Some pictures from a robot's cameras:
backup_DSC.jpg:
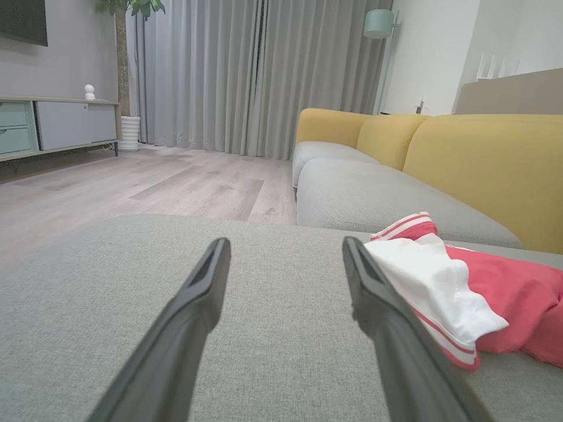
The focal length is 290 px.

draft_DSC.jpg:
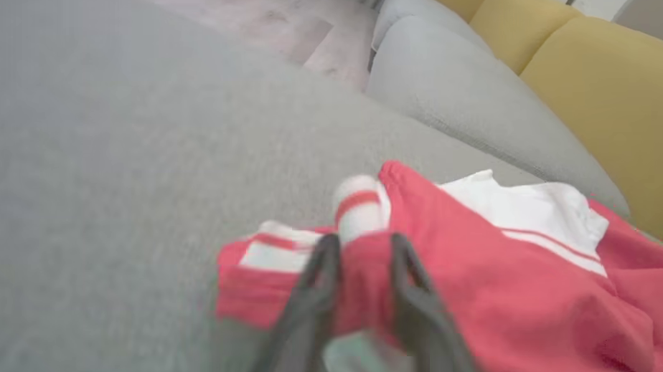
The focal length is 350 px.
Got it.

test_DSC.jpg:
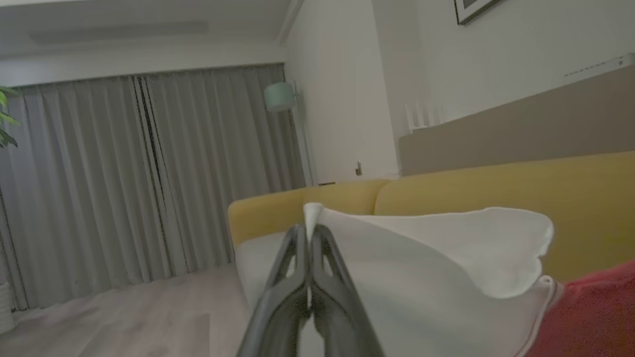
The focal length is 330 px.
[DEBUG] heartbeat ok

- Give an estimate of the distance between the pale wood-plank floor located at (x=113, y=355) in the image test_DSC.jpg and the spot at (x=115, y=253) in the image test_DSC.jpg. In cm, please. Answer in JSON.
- {"result_cm": 173.4}
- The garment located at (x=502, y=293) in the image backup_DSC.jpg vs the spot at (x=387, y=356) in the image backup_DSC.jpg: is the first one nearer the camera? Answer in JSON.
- {"result": false}
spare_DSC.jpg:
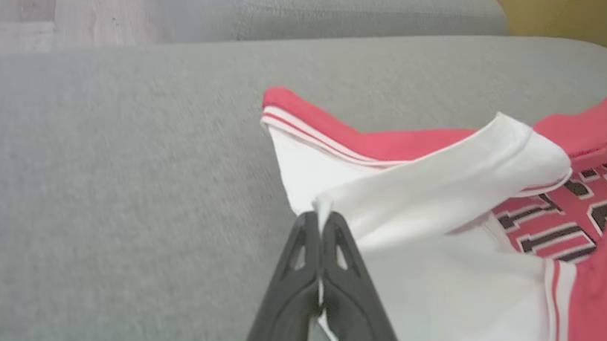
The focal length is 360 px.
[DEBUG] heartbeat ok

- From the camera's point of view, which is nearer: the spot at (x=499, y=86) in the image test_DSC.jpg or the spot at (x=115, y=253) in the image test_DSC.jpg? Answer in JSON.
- {"result": "spot at (x=499, y=86) in the image test_DSC.jpg"}
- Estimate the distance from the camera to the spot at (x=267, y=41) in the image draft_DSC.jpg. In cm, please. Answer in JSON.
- {"result_cm": 154.8}
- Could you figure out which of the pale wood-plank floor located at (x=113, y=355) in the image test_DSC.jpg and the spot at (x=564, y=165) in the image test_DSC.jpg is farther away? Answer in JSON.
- {"result": "pale wood-plank floor located at (x=113, y=355) in the image test_DSC.jpg"}
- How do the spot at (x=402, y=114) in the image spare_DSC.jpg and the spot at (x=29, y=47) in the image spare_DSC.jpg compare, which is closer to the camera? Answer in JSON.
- {"result": "spot at (x=402, y=114) in the image spare_DSC.jpg"}
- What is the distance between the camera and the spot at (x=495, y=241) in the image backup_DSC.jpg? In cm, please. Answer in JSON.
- {"result_cm": 69.9}
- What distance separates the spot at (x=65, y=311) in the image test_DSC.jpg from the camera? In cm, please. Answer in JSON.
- {"result_cm": 248.8}
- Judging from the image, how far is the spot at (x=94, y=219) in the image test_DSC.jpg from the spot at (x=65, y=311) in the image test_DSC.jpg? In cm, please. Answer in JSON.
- {"result_cm": 87.8}
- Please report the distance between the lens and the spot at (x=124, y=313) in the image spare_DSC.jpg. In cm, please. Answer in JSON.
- {"result_cm": 15.1}
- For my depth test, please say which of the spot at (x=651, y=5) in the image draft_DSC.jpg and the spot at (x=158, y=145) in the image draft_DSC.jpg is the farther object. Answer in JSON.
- {"result": "spot at (x=651, y=5) in the image draft_DSC.jpg"}
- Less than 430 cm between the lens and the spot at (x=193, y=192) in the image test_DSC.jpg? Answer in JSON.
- {"result": true}
